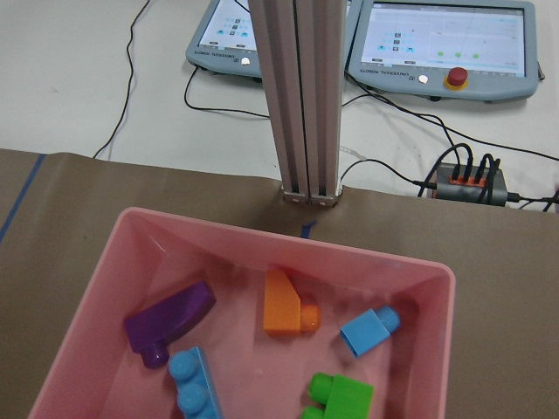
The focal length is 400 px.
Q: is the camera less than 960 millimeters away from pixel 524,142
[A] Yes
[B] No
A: A
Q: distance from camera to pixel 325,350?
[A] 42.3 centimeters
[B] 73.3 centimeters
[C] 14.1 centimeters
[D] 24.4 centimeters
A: A
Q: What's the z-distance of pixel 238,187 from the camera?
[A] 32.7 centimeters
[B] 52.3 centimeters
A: B
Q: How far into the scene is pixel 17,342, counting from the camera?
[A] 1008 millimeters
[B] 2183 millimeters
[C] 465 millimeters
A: C
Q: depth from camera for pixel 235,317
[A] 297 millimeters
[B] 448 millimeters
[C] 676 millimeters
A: B
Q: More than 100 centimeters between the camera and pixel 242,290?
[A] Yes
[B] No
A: B
